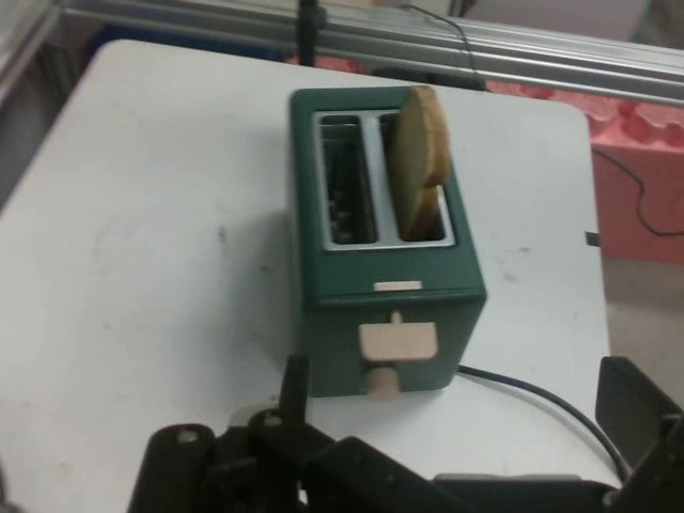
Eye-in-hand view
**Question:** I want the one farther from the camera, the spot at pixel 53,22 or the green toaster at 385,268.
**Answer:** The spot at pixel 53,22.

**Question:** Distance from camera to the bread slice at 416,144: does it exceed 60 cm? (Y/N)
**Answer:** N.

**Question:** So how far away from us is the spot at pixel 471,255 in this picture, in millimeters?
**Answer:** Around 453 mm.

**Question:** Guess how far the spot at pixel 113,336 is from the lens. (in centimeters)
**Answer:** Around 57.1 cm.

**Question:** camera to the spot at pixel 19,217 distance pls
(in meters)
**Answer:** Around 0.638 m.

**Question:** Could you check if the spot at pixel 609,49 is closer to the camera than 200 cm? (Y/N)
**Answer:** Y.

